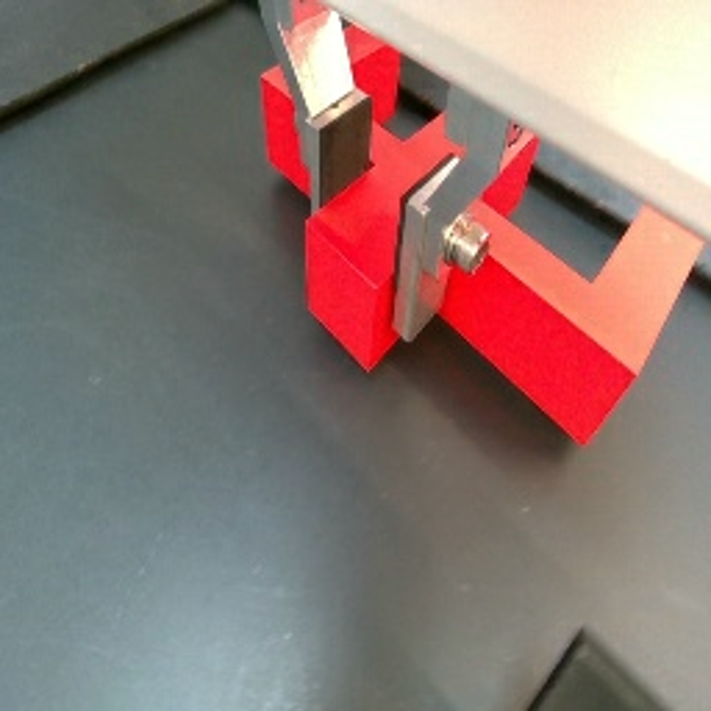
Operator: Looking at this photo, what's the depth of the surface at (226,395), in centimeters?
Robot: 14.8 centimeters
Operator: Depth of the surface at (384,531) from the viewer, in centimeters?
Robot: 13.0 centimeters
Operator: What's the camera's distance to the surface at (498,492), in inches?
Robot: 5.4 inches
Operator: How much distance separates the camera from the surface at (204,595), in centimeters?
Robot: 11.8 centimeters
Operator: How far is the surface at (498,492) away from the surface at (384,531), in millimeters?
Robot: 38 millimeters
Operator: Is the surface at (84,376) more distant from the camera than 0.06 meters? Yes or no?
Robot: Yes
